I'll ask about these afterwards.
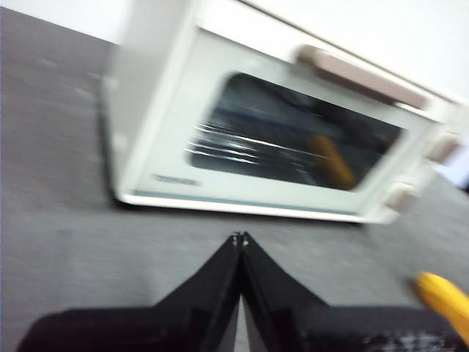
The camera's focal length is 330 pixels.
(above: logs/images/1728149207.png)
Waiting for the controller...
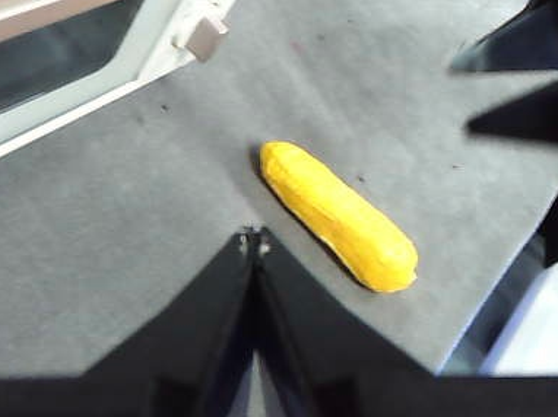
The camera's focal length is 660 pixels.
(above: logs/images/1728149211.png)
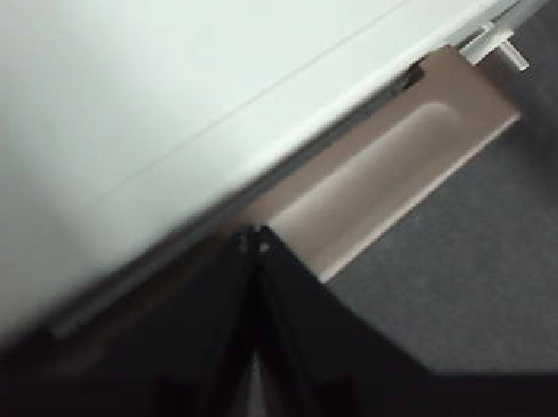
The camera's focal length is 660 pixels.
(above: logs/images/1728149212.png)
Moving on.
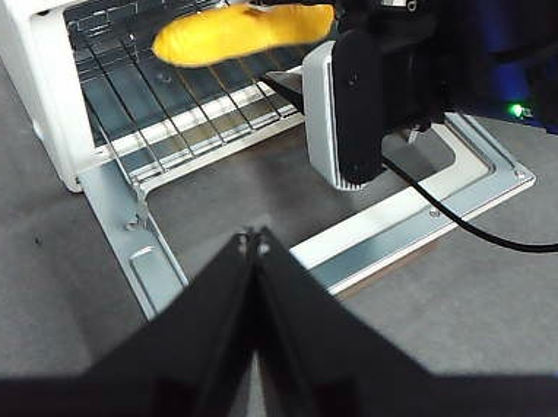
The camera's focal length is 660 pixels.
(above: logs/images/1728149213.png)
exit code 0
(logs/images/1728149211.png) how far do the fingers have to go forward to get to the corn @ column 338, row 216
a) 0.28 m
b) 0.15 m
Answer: a) 0.28 m
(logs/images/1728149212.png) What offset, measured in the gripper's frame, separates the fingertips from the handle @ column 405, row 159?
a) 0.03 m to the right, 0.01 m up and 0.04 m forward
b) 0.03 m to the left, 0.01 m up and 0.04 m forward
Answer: a) 0.03 m to the right, 0.01 m up and 0.04 m forward
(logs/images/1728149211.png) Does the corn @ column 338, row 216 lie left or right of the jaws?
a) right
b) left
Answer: a) right
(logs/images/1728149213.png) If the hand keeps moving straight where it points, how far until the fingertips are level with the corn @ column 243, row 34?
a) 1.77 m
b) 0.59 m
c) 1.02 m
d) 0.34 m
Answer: d) 0.34 m
